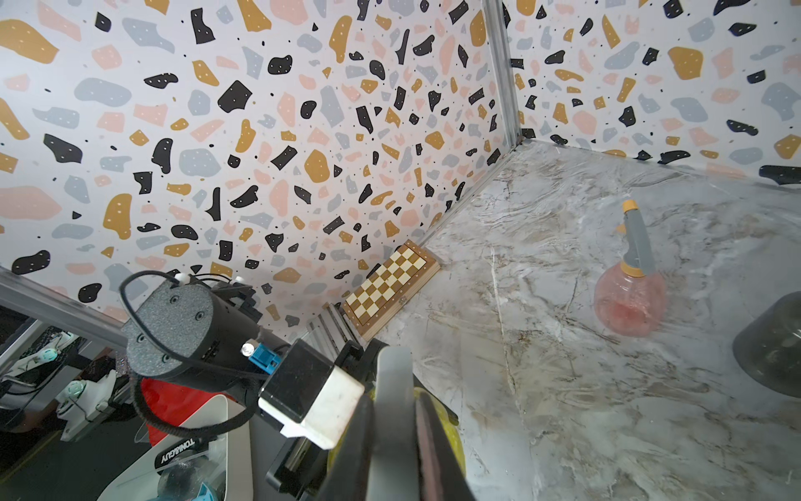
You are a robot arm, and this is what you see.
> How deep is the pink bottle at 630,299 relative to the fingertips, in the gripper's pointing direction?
25.5cm in the pointing direction.
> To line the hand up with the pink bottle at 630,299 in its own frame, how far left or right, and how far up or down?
It's 32.0cm to the right and 14.2cm down.
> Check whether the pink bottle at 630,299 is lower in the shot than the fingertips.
No.
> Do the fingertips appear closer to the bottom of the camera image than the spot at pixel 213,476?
No.
